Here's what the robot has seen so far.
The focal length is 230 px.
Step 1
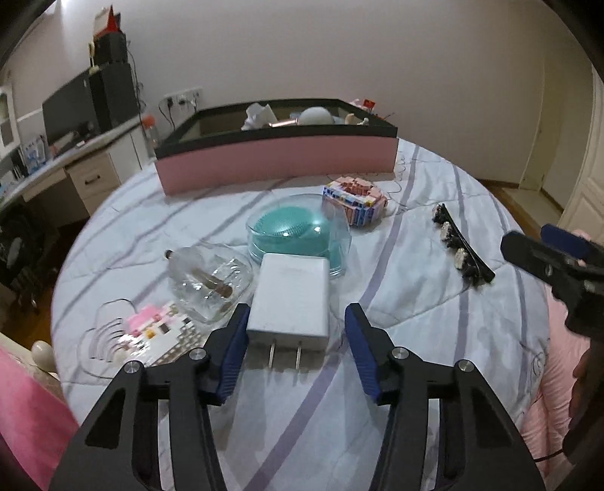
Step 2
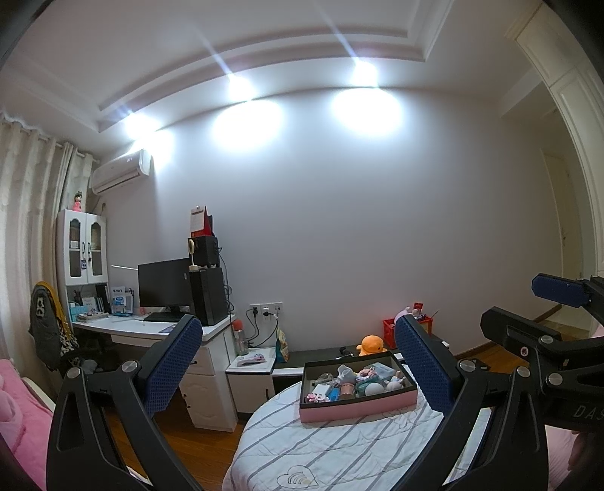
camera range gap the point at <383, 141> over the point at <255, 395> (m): 0.428
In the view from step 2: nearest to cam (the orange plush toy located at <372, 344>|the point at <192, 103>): orange plush toy located at <372, 344>
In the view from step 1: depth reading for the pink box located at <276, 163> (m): 0.237
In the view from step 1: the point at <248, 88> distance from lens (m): 1.093
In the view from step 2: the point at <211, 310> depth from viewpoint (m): 1.392
